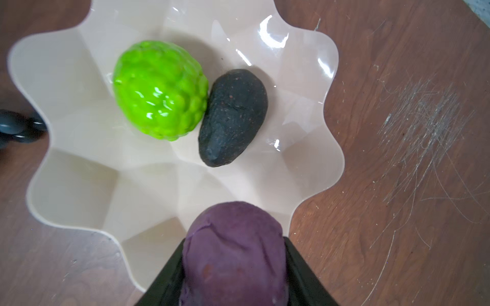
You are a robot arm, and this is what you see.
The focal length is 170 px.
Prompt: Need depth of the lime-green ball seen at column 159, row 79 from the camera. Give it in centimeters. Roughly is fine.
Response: 12 cm

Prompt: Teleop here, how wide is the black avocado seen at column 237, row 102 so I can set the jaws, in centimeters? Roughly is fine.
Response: 5 cm

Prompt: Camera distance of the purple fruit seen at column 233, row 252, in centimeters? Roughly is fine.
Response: 7 cm

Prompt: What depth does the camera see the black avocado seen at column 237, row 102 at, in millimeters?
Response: 146 mm

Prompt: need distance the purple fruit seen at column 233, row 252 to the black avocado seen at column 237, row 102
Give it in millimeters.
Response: 108 mm

